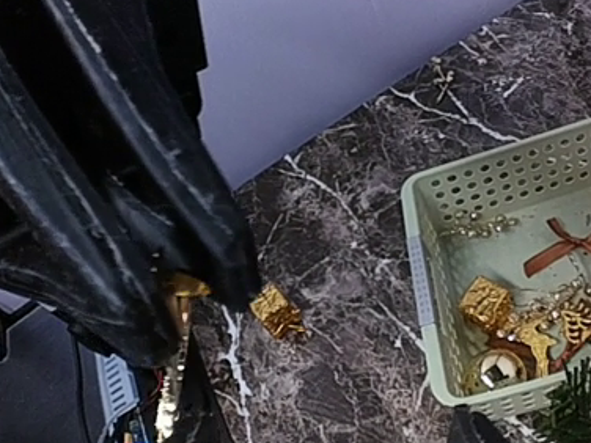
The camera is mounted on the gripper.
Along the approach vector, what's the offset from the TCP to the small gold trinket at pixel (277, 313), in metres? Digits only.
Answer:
0.312
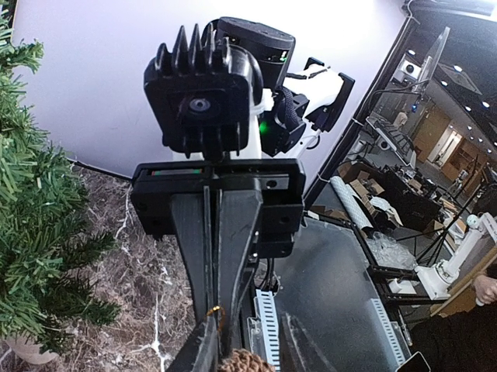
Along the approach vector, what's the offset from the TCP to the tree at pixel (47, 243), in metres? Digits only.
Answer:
0.087
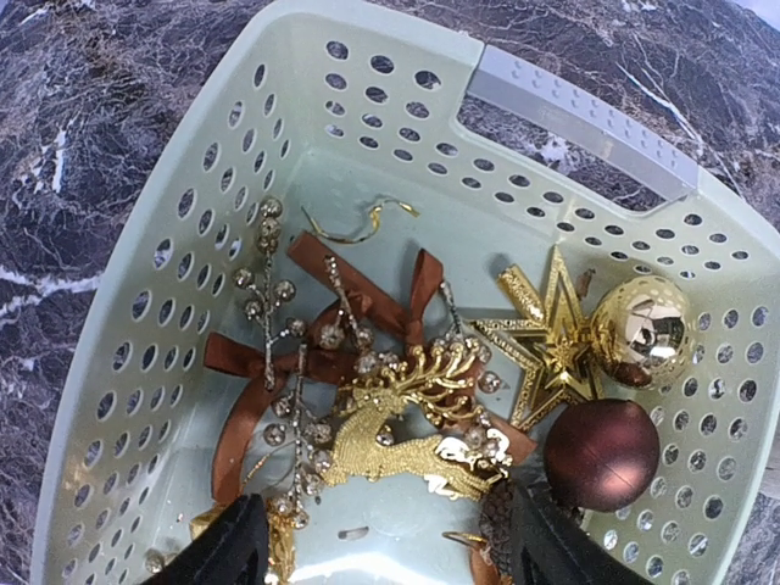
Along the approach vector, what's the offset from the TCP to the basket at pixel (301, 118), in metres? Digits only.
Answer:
0.110
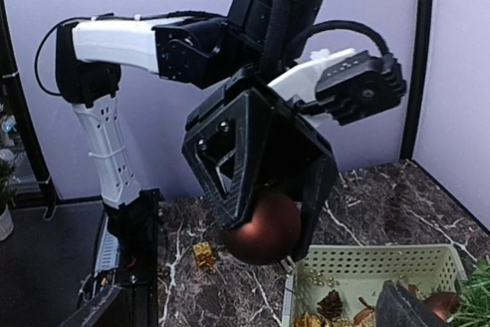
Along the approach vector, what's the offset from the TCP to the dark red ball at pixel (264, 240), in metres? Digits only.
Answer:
0.072
